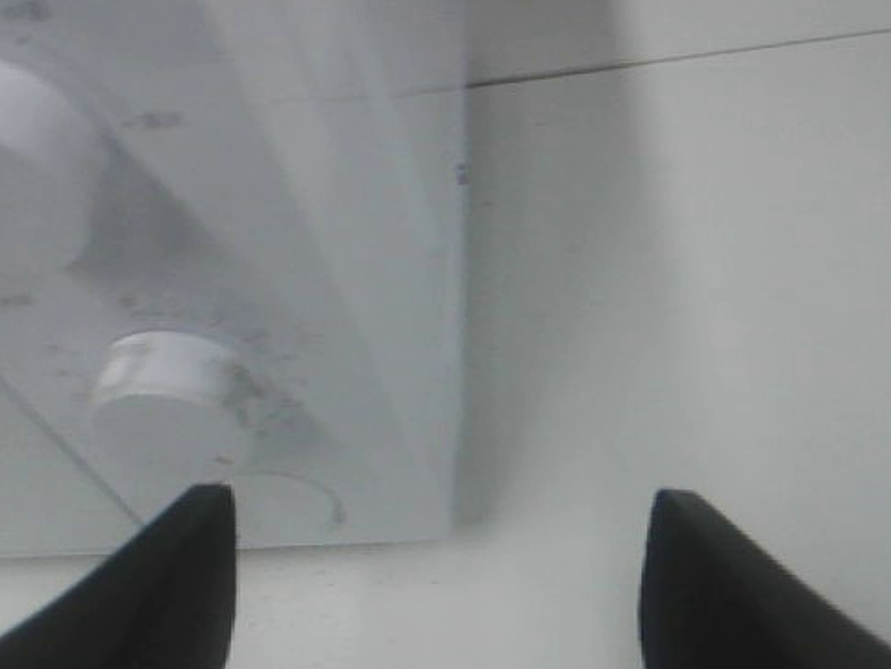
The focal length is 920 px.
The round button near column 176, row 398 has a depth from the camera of 189 millimeters.
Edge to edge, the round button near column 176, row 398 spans 33 millimeters.
